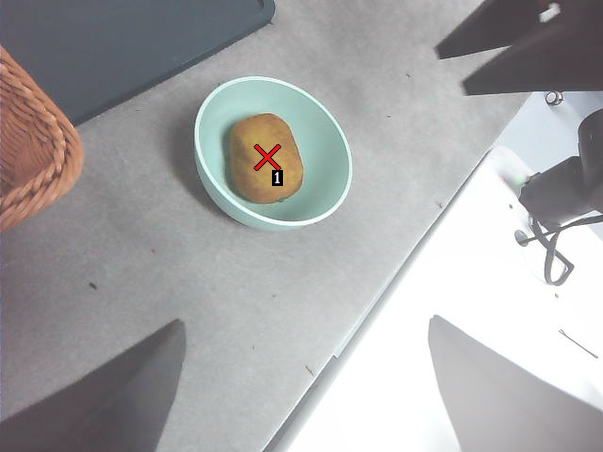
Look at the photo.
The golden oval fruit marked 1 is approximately 52 millimetres in width.
